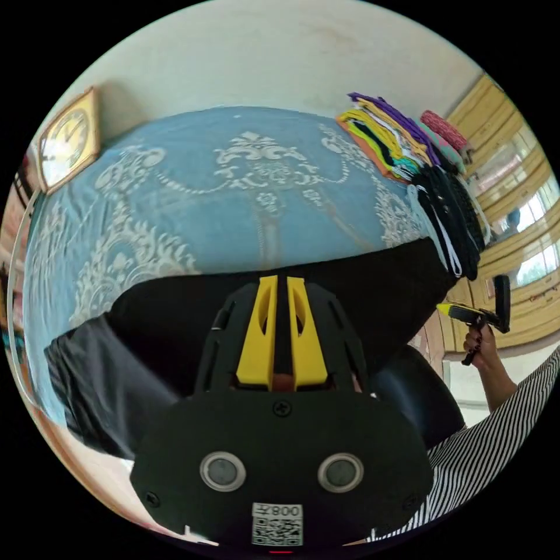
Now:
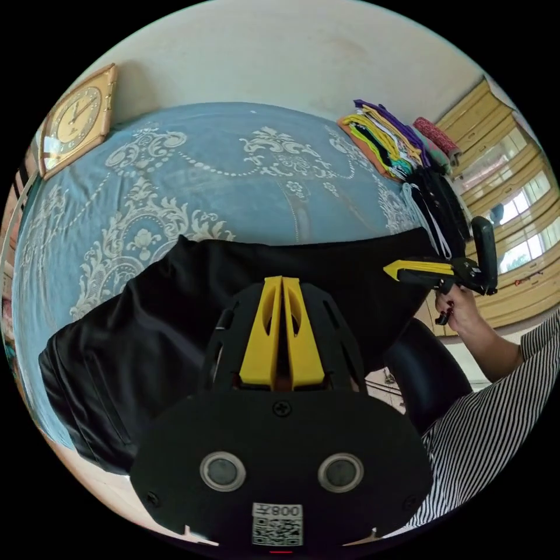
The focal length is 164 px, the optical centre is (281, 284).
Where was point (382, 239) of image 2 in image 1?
[375, 254]
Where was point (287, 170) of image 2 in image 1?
[262, 180]
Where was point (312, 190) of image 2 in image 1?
[288, 201]
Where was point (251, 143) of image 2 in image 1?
[226, 153]
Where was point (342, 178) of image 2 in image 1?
[330, 182]
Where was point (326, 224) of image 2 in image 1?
[299, 240]
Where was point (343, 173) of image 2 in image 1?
[332, 177]
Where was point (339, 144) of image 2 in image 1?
[333, 143]
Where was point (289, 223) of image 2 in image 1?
[253, 243]
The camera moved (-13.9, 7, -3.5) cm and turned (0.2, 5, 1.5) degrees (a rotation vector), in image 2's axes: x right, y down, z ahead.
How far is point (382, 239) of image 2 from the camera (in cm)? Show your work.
Match in image 1: (375, 254)
Lens distortion: too large to triangulate
Estimated depth ~ 57.6 cm
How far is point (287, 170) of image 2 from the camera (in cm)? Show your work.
Match in image 1: (262, 180)
Lens distortion: too large to triangulate
Estimated depth ~ 52.6 cm
